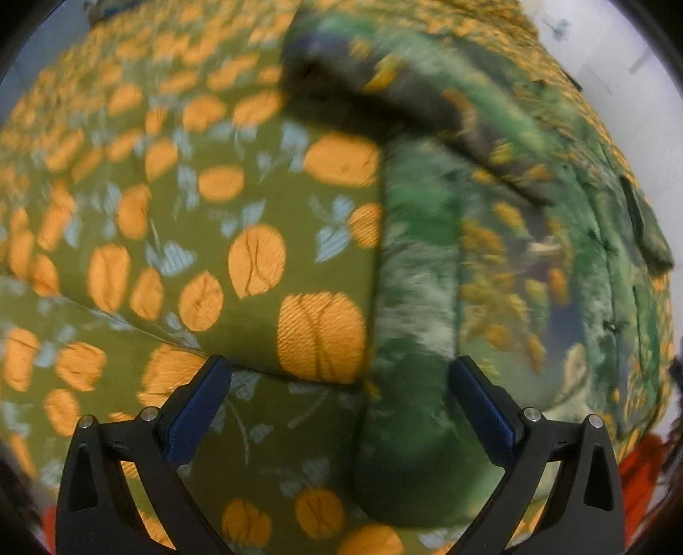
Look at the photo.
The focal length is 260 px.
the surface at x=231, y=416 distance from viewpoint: 10.4 cm
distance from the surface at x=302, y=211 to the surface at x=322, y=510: 15.5 cm
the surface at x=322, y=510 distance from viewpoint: 9.1 cm
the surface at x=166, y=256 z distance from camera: 11.8 cm
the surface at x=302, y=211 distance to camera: 13.7 cm
